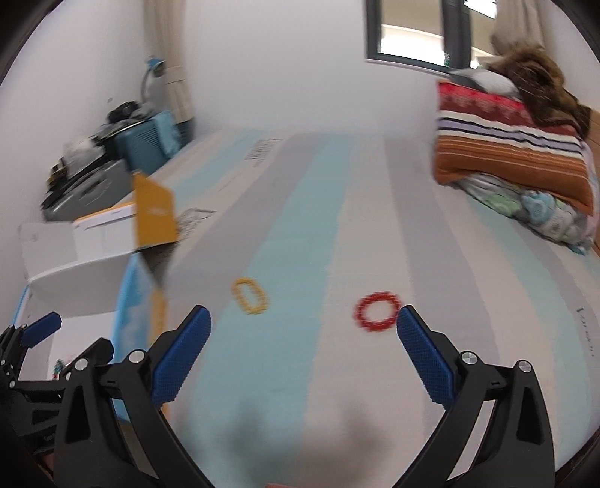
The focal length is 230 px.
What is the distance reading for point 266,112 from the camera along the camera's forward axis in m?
1.038

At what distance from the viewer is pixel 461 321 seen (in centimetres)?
30.1

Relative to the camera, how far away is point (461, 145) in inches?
23.17

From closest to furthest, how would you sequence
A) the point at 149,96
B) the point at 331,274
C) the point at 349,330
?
1. the point at 349,330
2. the point at 331,274
3. the point at 149,96

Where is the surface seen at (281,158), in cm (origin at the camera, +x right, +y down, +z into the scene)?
(-9.9, -33.6, 84.9)

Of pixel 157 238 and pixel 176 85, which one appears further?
pixel 176 85

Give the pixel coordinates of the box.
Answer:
(75, 262)

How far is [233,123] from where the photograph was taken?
43.12 inches

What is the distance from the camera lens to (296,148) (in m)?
0.913

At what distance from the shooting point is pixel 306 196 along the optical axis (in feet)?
2.061

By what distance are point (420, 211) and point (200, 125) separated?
124.3 cm

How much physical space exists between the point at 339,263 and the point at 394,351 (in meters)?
0.191

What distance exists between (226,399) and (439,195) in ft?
2.518

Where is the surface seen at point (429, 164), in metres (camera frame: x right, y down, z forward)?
(0.503, -0.330, 0.814)

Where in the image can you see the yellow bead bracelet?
(250, 295)

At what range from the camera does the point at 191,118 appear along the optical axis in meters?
1.043

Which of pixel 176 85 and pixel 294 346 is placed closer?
pixel 294 346

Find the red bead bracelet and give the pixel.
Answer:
[376,311]

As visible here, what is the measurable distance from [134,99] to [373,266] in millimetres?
1468

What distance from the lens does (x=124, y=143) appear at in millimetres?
725
